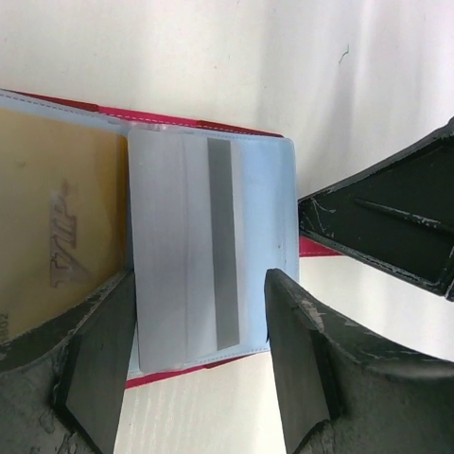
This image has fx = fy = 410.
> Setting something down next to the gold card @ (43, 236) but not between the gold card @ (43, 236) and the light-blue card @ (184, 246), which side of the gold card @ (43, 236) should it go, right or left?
left
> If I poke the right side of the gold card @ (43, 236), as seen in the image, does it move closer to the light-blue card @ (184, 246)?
no
